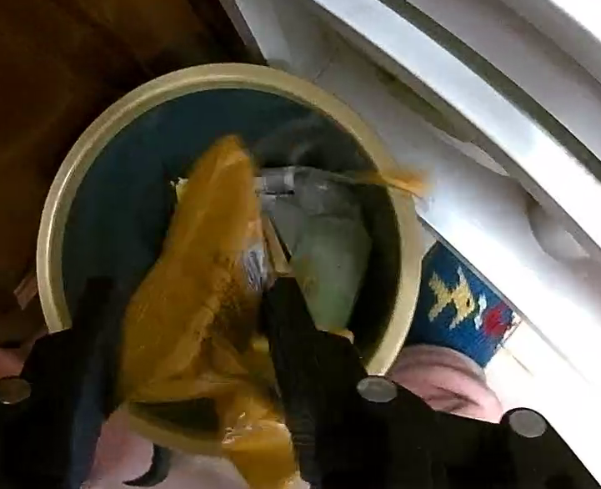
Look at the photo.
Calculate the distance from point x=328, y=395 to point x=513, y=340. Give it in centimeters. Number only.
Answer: 43.4
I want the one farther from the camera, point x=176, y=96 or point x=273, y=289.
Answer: point x=176, y=96
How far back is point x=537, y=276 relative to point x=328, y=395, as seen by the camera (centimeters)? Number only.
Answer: 27.8
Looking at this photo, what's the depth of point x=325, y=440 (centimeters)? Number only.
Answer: 7.8
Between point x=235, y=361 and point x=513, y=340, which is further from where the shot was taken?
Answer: point x=513, y=340
